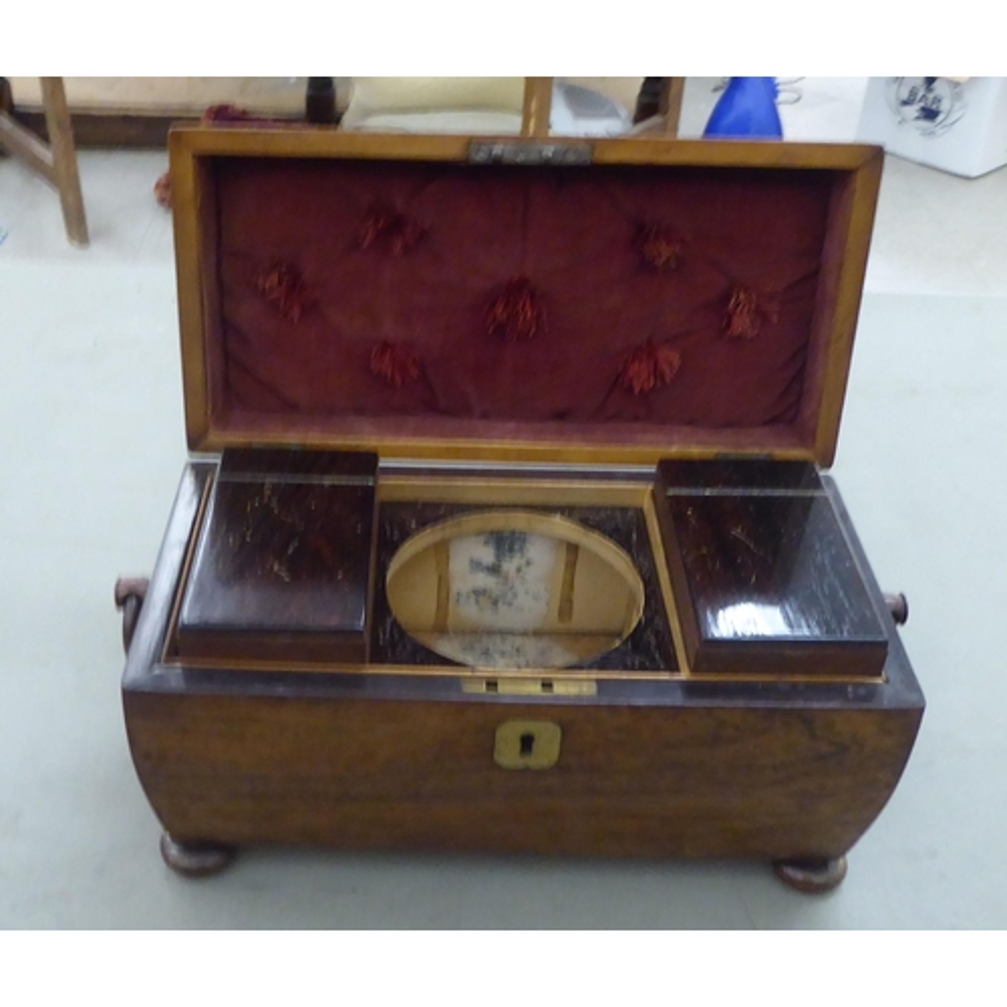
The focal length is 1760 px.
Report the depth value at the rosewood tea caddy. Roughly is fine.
Close to 759mm.
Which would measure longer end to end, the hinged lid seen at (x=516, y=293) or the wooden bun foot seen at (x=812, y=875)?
The hinged lid, I'd say.
